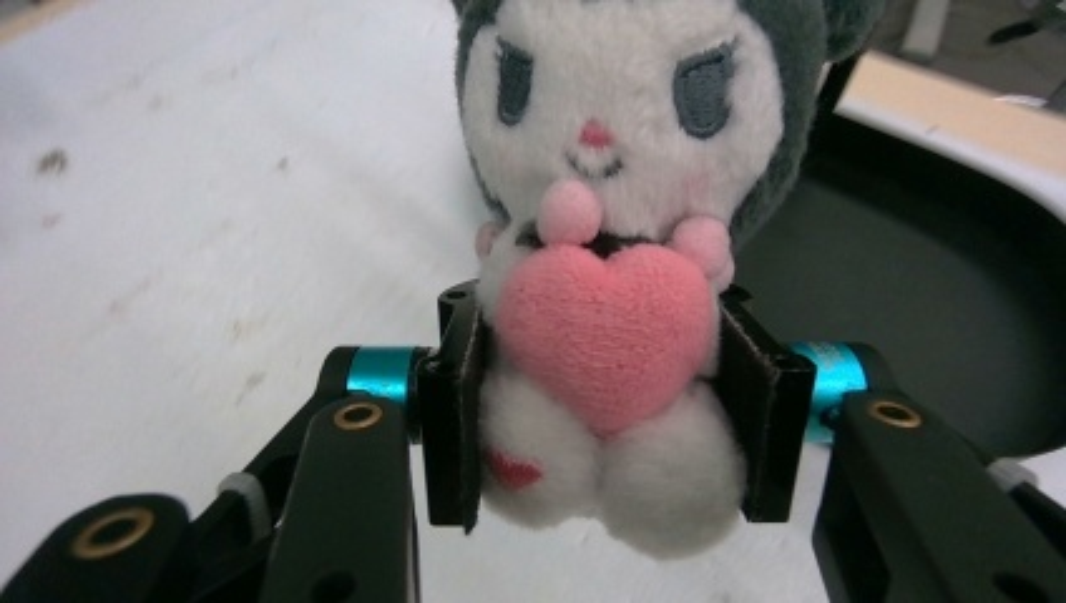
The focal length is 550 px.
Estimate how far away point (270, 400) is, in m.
0.248
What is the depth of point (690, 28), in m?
0.073
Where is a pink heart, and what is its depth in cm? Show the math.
Position in the image: (604, 320)
Edges: (533, 255), (688, 383)
Span in pixels = √((688 - 533)² + (383 - 255)²) = 201 px
Real span ≈ 2.9 cm
Depth = focal length × real span / span in pixels = 550 × 2.9 / 201 = 7.9 cm
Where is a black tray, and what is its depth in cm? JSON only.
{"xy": [903, 260], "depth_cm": 26.7}
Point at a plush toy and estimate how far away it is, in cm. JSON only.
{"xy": [637, 99], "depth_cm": 7.7}
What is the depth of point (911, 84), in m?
0.345
